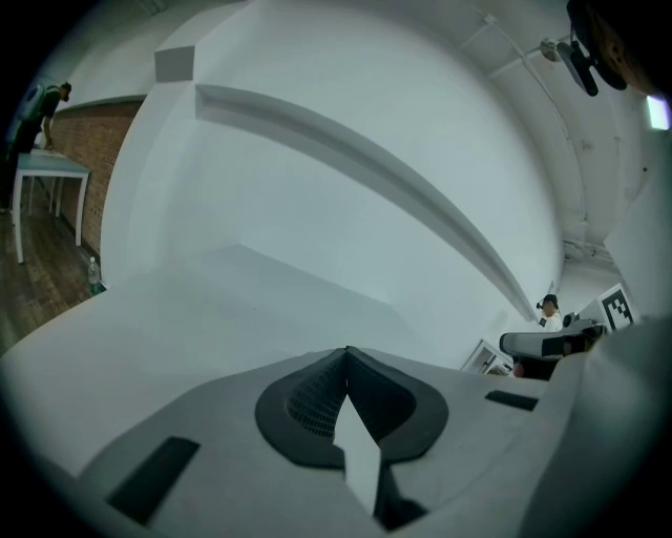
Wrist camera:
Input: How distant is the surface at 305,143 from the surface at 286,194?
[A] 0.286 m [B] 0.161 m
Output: [A]
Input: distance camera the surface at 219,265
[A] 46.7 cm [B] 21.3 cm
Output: [A]
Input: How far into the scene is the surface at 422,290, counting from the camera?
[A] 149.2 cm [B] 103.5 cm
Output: [B]
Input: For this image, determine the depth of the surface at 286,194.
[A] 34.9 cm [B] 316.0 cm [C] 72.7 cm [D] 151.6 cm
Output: [C]
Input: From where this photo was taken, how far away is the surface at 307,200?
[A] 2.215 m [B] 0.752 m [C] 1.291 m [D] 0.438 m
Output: [B]
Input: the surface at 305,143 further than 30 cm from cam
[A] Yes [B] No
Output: [A]
